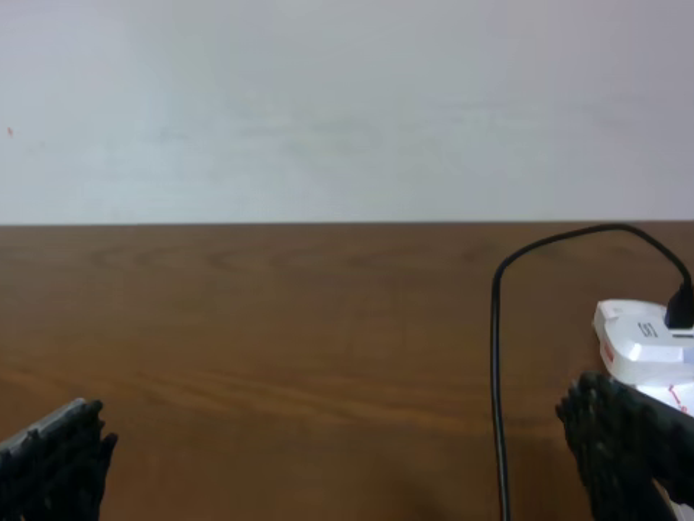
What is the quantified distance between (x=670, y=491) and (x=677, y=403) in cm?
34.0

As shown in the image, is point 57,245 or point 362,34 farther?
point 57,245

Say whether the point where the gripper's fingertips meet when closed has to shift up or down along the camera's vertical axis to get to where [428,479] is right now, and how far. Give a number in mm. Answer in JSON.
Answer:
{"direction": "down", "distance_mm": 118}

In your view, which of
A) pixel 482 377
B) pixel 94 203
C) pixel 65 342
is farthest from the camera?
pixel 94 203

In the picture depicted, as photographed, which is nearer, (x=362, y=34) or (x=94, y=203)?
(x=362, y=34)

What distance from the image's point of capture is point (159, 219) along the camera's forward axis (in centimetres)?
74.5

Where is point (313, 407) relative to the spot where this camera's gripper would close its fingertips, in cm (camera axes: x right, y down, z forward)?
(-2.3, 8.9, 30.1)

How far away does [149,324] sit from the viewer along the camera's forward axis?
518 millimetres

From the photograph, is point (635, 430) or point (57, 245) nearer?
point (635, 430)

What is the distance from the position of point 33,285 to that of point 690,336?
73.0 centimetres

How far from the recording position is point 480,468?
0.34 meters

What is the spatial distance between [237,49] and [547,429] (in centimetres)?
60.4

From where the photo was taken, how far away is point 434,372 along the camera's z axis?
417mm

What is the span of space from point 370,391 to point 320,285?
177mm

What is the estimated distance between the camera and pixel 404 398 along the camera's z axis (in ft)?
1.30

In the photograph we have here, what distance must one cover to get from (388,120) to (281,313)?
27.9 cm

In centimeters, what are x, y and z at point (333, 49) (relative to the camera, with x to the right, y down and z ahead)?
(-1.7, -25.5, 56.5)

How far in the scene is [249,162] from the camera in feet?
2.18

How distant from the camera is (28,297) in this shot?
59.3cm

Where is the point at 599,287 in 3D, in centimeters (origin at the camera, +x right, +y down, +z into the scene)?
(26.1, 2.8, 50.2)

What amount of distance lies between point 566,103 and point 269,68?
0.36 meters

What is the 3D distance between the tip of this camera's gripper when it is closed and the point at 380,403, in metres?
0.31

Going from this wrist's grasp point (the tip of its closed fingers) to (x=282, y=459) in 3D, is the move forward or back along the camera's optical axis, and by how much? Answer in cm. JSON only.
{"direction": "forward", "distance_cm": 25.8}

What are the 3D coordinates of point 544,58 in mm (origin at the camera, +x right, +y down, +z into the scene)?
(218, -224, 531)

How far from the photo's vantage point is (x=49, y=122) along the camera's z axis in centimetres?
68.9

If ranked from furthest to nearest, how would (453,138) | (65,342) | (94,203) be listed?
(94,203)
(453,138)
(65,342)

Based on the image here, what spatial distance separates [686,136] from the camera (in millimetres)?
548
